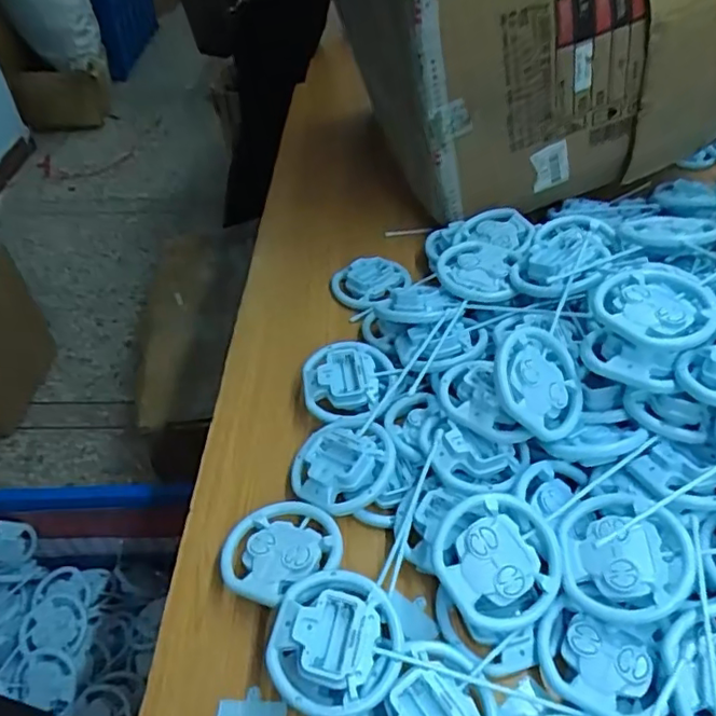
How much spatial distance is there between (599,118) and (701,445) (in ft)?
1.685

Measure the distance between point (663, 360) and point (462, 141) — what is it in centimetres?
42.3

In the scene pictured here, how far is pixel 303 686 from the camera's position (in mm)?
471

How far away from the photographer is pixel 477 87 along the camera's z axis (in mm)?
786

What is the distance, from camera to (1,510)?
1.046 m

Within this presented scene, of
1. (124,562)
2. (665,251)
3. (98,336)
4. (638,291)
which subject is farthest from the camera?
(98,336)

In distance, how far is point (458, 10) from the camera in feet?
2.313

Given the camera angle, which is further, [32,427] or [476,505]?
[32,427]

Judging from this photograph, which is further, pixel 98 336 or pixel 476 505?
pixel 98 336

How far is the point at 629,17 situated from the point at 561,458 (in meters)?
0.575

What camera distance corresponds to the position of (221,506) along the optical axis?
0.624 m

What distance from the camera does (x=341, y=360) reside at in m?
0.687

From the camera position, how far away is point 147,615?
3.492 feet

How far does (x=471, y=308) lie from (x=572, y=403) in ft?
0.576

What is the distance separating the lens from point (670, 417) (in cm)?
57.7

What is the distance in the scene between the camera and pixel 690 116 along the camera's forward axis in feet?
2.990

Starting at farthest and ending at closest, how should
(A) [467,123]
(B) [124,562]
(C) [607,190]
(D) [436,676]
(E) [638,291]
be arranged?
1. (B) [124,562]
2. (C) [607,190]
3. (A) [467,123]
4. (E) [638,291]
5. (D) [436,676]

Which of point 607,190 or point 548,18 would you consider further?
point 607,190

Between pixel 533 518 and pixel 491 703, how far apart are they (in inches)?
5.75

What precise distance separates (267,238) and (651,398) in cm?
69.2

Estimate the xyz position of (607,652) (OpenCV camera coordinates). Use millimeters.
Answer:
(195, 231, 488)

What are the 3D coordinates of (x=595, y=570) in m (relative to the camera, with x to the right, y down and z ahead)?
(0.192, 0.172, 0.503)

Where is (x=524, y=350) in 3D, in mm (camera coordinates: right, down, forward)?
(157, -7, 588)
